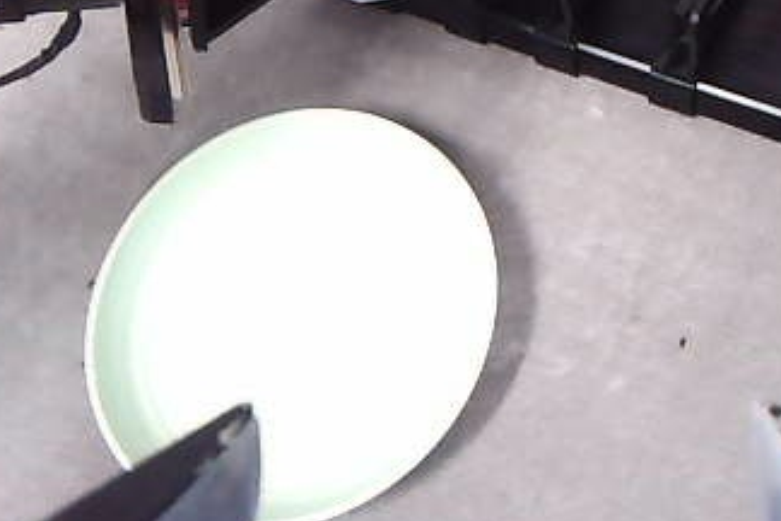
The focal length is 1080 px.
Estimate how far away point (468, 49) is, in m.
0.558
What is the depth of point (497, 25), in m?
0.534
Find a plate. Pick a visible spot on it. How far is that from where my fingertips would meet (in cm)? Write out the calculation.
Where the fingertips would meet: pixel (524, 432), depth ≈ 13.4 cm
Plate: pixel (304, 273), depth ≈ 52.7 cm
Ahead = object depth − fingertip depth = 52.7 − 13.4 = 39.3 cm
Right of the fingertips ≈ -10.7 cm
Down from the fingertips ≈ -0.1 cm
Total distance = √(ahead² + right² + down²) = √(39.3² + (-10.7)² + (-0.1)²) = 40.7 cm
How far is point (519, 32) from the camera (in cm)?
53.1
